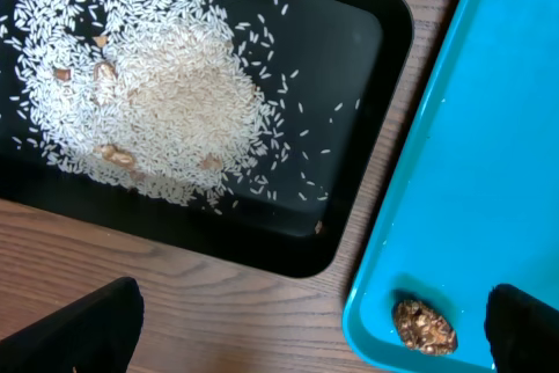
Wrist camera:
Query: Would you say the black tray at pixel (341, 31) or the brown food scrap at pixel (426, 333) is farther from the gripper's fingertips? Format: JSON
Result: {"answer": "brown food scrap"}
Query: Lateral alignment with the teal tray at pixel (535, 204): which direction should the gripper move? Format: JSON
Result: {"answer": "right"}
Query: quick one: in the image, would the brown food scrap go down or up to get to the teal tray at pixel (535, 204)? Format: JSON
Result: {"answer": "up"}
